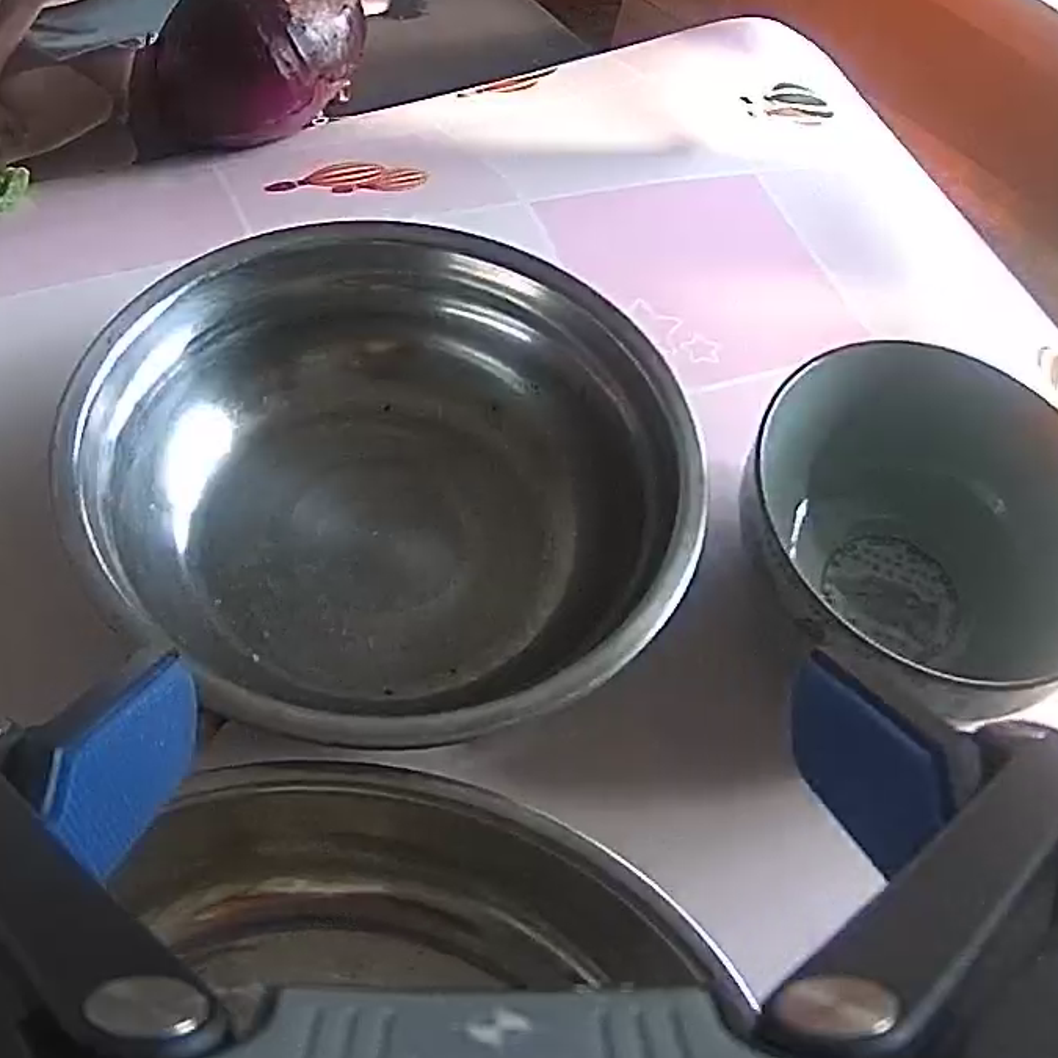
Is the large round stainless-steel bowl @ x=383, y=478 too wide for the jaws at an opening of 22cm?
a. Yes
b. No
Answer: b.
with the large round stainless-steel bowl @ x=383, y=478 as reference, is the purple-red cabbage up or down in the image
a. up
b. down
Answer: a.
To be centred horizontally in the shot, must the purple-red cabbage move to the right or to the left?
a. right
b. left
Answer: a.
